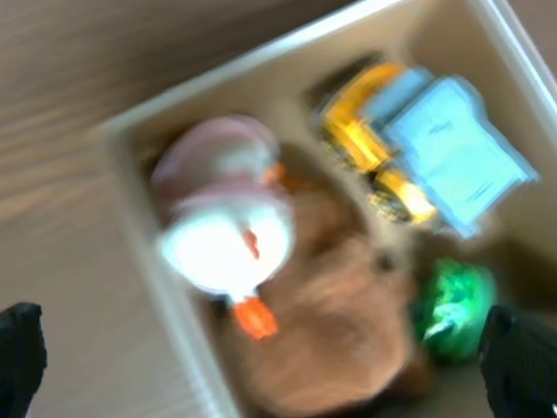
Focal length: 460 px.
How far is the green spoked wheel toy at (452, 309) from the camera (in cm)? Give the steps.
Actual span ~ 5.7 cm
Endpoints: (435, 359), (468, 264)
Apparent span = sqrt((468 - 435)**2 + (359 - 264)**2) = 101 px
Depth = focal length * actual span / apparent span = 460 * 5.7 / 101 = 26.0 cm
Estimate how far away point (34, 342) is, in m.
0.095
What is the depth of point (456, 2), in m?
0.219
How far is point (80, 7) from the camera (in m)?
0.313
